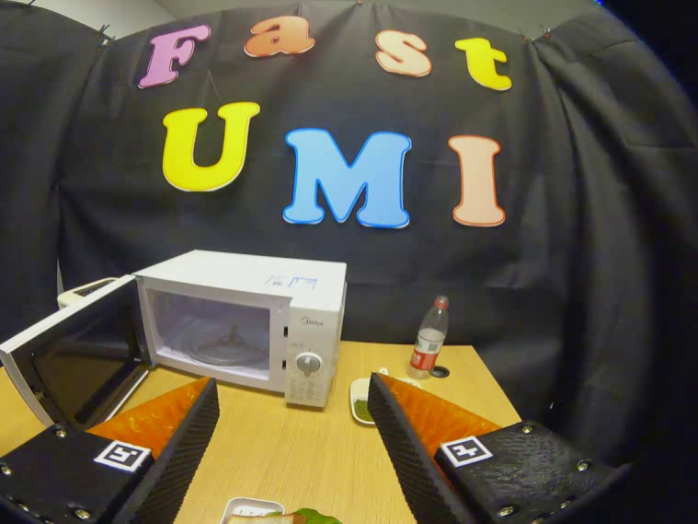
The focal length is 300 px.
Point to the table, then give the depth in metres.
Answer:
(287, 454), 0.371 metres

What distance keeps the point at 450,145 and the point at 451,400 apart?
741 millimetres

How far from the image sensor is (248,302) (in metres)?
0.47

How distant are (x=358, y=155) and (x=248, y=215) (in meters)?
0.36

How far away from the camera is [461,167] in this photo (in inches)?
30.62

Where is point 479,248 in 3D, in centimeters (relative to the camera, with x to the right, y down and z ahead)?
(38.5, -4.3, 80.8)

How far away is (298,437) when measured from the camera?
16.35 inches

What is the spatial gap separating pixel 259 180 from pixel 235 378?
0.59m

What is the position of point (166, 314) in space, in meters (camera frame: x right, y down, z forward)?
(-0.392, 0.135, 0.548)

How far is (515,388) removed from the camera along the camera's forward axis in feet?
2.69

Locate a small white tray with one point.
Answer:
(236, 509)

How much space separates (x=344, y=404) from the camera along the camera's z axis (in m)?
0.52

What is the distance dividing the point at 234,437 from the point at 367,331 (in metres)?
0.53

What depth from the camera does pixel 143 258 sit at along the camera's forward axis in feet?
2.62

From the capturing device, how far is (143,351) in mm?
479

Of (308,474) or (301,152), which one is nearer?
(308,474)

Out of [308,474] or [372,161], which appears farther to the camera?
[372,161]

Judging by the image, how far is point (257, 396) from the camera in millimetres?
509

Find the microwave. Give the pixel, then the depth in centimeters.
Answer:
(251, 316), 58.4 centimeters

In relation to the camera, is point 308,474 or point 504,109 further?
point 504,109
